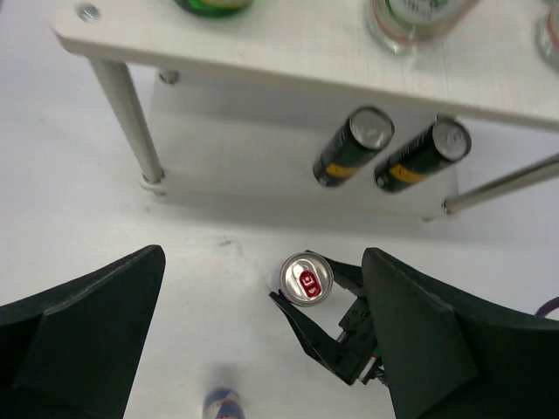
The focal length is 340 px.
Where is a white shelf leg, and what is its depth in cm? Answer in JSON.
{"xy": [113, 74], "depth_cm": 24.8}
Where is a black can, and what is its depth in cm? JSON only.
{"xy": [368, 131], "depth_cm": 39.0}
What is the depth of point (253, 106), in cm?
52.9
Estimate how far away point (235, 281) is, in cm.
52.0
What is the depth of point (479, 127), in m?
0.697
